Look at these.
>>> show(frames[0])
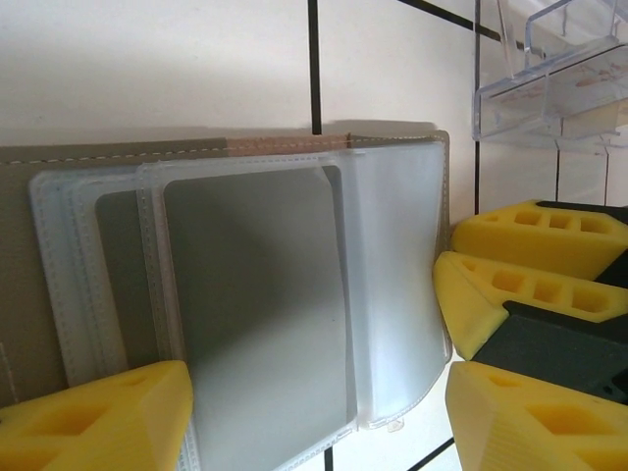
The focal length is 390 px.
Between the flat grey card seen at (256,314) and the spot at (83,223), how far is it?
4.7 cm
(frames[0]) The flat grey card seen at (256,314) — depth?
10.5 cm
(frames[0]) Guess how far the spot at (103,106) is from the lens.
8.8 cm
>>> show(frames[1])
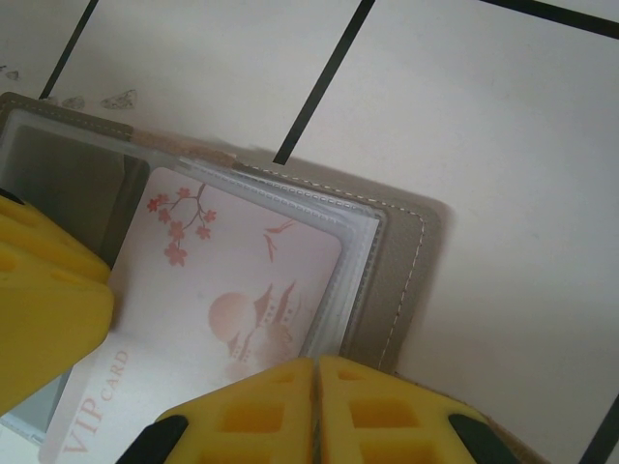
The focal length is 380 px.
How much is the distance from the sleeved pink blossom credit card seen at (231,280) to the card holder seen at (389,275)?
4.0 cm
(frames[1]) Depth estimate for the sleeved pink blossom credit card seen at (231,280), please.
10.0 cm
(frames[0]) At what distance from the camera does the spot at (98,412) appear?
7.1 cm
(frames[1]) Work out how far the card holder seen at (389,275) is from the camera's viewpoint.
9.6 cm
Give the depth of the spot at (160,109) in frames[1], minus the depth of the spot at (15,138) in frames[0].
4.7 cm
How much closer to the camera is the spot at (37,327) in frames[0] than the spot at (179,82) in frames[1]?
4.4 cm
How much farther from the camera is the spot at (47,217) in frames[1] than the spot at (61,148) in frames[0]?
3.8 cm
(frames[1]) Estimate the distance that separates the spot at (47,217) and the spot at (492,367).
13.6 cm
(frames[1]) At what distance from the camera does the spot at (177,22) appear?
12.8 cm
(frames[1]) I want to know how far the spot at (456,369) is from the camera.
9.1 cm
